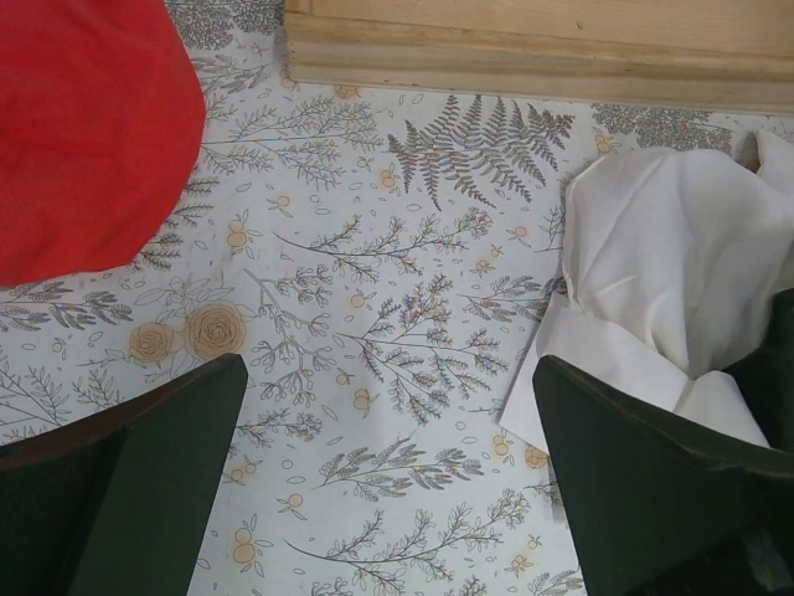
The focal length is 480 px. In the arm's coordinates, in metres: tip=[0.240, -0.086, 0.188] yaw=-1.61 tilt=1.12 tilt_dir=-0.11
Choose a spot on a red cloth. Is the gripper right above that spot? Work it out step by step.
Red cloth: pixel (103, 102)
Going straight down, the gripper lands at: (355, 395)
Error right in the image ≈ -0.170 m
Error up in the image ≈ 0.184 m
Image right, in the arm's axes = (cos(yaw), sin(yaw)) = (cos(-1.61), sin(-1.61)) = (-0.039, -0.999)
Image up, in the arm's axes = (-sin(yaw), cos(yaw)) = (0.999, -0.039)
Move = error right * image right + error up * image up = -0.170 * (-0.039, -0.999) + 0.184 * (0.999, -0.039) = (0.190, 0.163) m
Target = tip + move = (0.240, -0.086) + (0.190, 0.163) = (0.430, 0.077) m
Distance to move = sqrt(0.190^2 + 0.163^2) = 0.250 m
Lined up (within 0.02 m)? 0.250 >= 0.02, so no
